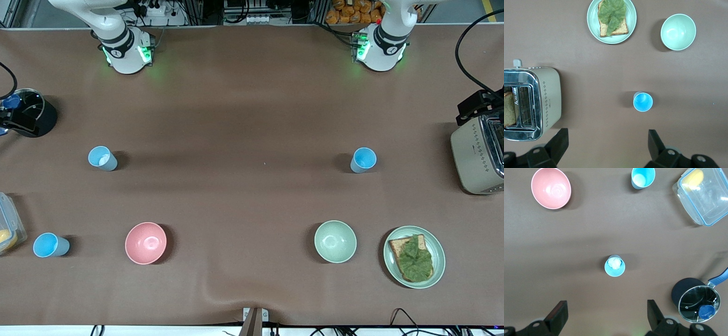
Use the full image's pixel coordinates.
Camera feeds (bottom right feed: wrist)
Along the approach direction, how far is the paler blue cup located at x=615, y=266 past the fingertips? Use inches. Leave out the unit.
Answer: 15.2
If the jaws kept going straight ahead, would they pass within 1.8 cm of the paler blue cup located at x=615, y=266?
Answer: No
